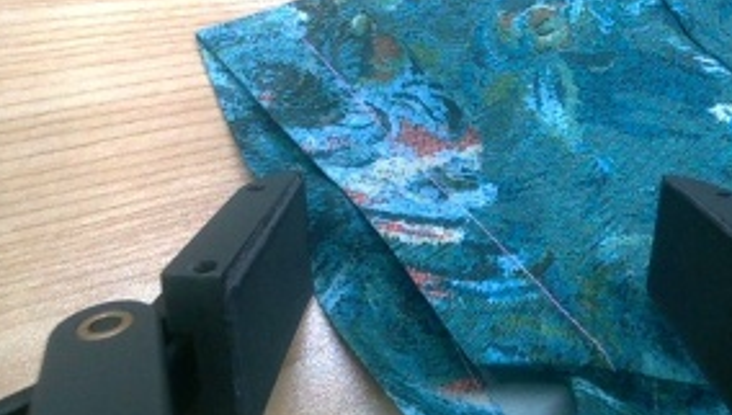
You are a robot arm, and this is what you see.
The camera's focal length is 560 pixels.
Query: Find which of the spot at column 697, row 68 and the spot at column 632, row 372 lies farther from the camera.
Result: the spot at column 697, row 68
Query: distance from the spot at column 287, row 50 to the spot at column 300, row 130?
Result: approximately 2.3 centimeters
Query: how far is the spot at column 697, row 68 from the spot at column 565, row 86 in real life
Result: approximately 3.7 centimeters
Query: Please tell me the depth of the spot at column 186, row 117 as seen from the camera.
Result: approximately 12.3 centimeters
